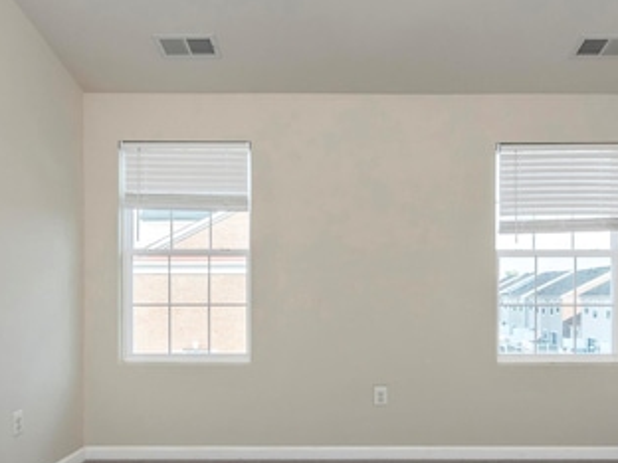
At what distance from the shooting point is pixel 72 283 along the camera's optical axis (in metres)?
3.93

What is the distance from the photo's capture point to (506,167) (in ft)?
13.0

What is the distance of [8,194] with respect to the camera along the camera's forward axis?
3.29 metres

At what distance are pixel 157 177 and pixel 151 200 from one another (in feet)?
0.58

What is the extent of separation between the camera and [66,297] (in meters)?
3.84

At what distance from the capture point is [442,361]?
3.78m

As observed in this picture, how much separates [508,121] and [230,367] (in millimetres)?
2601

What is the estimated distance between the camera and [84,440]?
13.0ft

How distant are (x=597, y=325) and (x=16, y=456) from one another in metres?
3.77

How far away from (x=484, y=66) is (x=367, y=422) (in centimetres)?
251

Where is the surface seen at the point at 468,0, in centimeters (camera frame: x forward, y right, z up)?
(318, 89, 125)

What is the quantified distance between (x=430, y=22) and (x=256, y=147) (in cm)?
144

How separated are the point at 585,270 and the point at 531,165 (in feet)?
2.78

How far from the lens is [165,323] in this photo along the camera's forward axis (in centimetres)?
411

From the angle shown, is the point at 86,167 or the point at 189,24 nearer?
the point at 189,24

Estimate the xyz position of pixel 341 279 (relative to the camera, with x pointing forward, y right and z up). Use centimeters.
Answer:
(392, 24, -36)

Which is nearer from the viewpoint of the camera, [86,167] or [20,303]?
[20,303]

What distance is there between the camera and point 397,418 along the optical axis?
12.4 ft

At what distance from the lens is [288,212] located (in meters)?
4.01

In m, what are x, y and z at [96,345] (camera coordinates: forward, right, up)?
(4.03, -1.46, -0.82)
